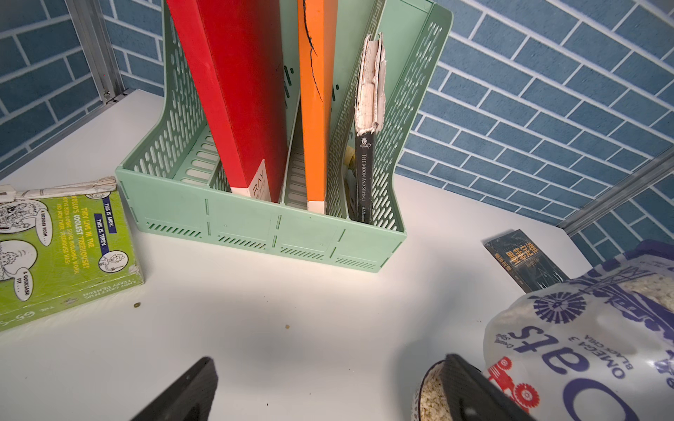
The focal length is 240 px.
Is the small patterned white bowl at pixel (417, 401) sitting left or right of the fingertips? Right
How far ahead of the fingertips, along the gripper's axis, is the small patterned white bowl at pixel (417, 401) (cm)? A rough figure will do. 6 centimetres
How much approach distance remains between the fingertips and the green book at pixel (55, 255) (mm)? 126 millimetres
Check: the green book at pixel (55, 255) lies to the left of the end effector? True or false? True
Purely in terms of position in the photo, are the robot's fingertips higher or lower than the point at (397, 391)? Higher
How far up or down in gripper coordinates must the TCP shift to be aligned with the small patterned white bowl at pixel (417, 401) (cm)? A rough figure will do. Down 14 centimetres
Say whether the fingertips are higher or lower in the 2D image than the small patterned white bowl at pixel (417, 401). Higher
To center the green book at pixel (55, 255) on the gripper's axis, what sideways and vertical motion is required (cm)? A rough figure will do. Left 26 centimetres / down 4 centimetres
